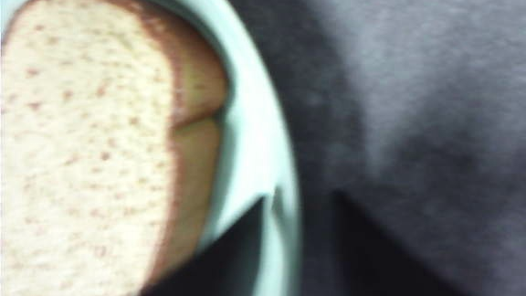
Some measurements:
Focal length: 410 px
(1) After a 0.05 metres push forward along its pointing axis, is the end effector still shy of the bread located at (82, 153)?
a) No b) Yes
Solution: a
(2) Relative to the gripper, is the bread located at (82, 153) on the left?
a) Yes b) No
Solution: a
